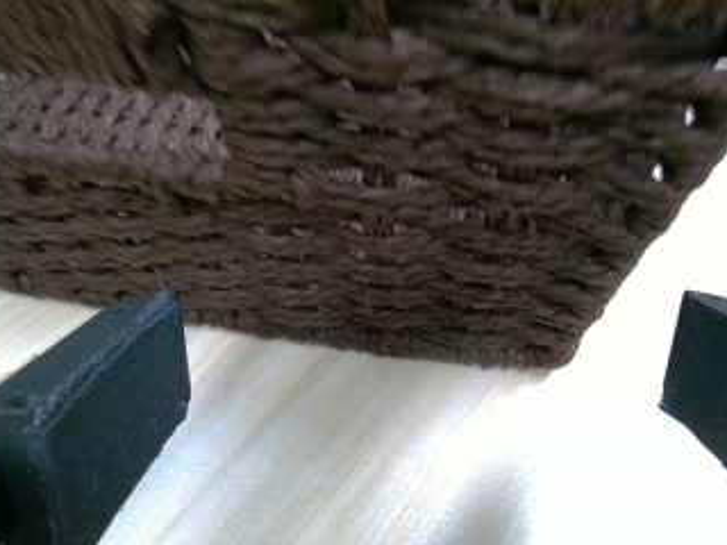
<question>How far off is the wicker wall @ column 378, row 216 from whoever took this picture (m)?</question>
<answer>0.108 metres</answer>
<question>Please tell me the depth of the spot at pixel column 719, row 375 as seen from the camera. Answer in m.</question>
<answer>0.079 metres</answer>
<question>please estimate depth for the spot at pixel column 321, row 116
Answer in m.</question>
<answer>0.091 metres</answer>
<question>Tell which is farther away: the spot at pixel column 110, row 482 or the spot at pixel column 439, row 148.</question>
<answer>the spot at pixel column 439, row 148</answer>
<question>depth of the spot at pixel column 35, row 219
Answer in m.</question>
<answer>0.140 metres</answer>
